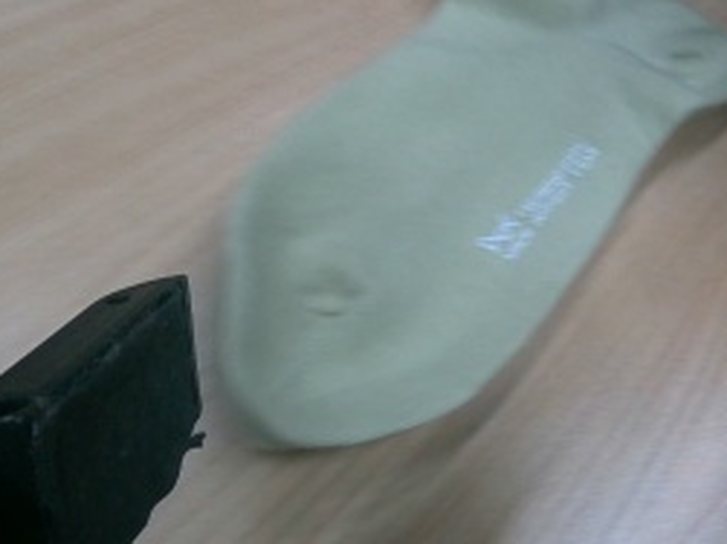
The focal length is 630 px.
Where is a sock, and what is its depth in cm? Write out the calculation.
Pixel: (430, 201)
Endpoints: (341, 87), (562, 291)
Apparent span = √((562 - 341)² + (291 - 87)²) = 301 px
True span ≈ 8.0 cm
Distance = focal length · true span / apparent span = 630 · 8.0 / 301 = 16.7 cm
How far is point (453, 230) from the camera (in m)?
0.164
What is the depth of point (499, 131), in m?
0.179
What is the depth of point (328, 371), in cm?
14.2
